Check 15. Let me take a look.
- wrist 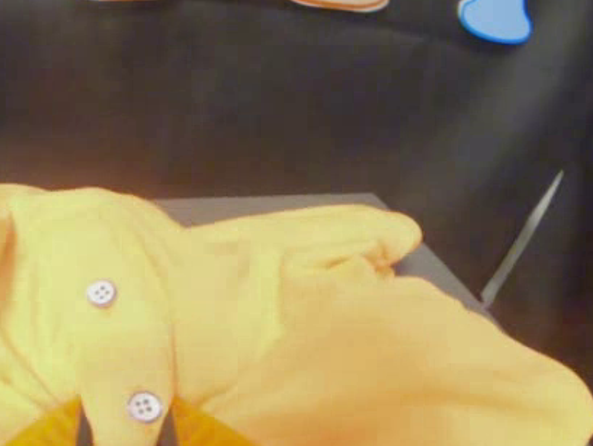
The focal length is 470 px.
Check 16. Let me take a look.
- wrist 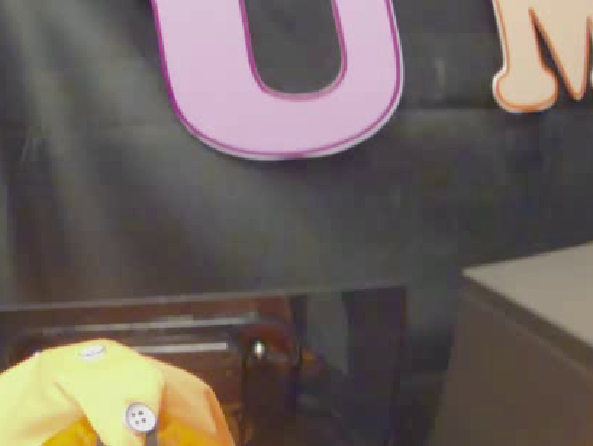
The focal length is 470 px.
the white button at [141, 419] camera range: 112 mm
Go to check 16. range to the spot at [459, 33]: 496 mm
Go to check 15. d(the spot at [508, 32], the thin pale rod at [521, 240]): 449 mm
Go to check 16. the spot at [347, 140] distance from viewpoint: 513 mm
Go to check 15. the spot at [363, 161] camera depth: 591 mm
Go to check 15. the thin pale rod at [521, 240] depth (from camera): 838 mm
